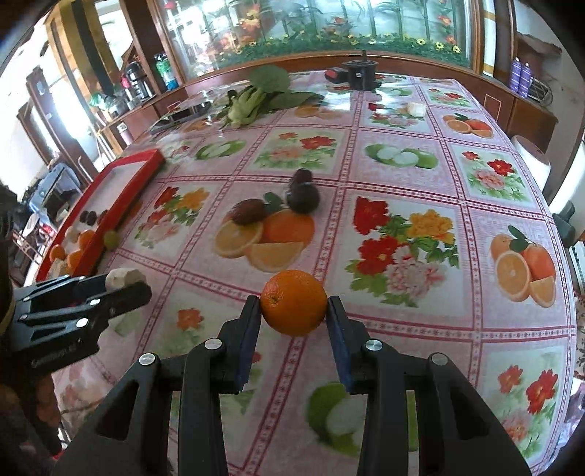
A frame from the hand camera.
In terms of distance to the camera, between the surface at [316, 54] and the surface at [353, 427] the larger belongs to the surface at [316, 54].
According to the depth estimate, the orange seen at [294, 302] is 107 millimetres from the camera.
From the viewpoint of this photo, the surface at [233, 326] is 91 millimetres away.
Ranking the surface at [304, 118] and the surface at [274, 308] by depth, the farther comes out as the surface at [304, 118].
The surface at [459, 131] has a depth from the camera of 223 millimetres.
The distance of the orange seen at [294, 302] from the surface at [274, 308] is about 11 millimetres.
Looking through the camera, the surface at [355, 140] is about 246 millimetres away.
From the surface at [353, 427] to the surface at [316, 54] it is 1326 millimetres.
